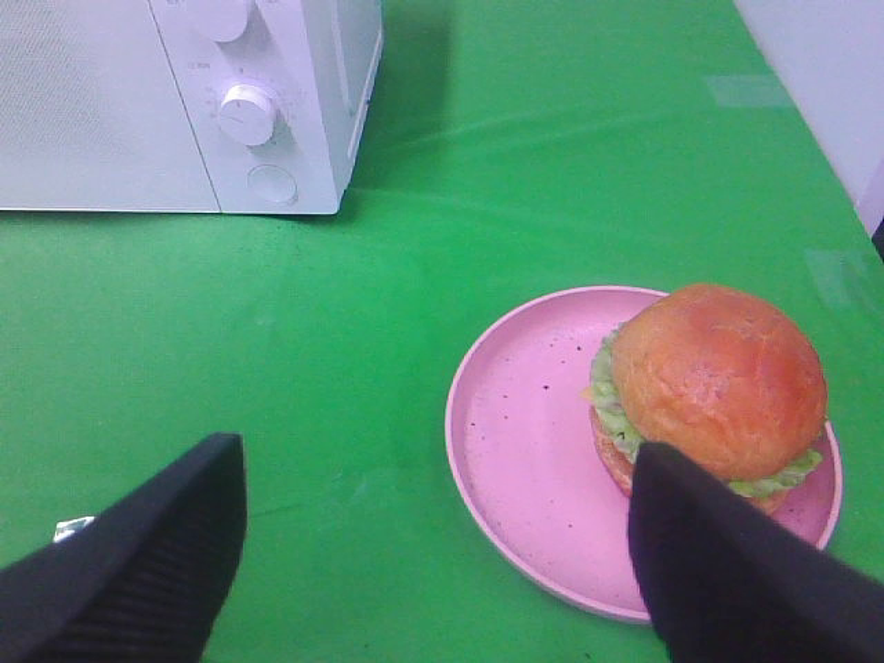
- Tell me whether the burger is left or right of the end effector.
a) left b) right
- b
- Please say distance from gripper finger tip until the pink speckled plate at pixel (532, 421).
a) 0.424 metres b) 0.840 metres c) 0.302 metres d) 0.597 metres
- c
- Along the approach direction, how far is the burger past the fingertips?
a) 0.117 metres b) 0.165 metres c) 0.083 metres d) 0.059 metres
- b
